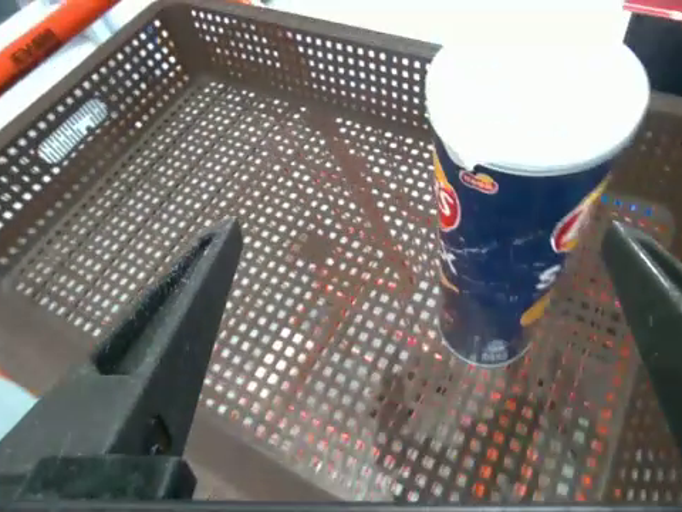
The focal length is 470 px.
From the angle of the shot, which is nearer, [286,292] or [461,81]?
[461,81]

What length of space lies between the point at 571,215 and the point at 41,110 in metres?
0.420

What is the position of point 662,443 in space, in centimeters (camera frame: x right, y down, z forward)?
(17.4, 10.2, 23.6)

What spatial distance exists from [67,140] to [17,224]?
0.272 ft

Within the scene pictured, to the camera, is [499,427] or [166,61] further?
[166,61]

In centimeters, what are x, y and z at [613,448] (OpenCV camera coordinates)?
(17.2, 12.2, 27.8)

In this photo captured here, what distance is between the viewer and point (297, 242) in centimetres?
40.3

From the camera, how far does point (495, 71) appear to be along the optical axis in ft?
0.561

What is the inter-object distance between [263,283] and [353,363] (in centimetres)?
10.3

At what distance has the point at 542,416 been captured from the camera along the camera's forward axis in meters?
0.296

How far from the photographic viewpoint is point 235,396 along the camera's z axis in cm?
34.1

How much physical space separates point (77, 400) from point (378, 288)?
299 millimetres

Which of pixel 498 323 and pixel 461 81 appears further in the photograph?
pixel 498 323

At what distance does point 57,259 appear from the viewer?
43.0cm

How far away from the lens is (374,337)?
0.348m

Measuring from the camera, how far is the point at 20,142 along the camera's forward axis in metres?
0.405

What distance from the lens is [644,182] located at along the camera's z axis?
354 mm

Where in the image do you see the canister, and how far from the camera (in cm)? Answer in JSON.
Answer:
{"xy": [520, 226], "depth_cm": 17.8}
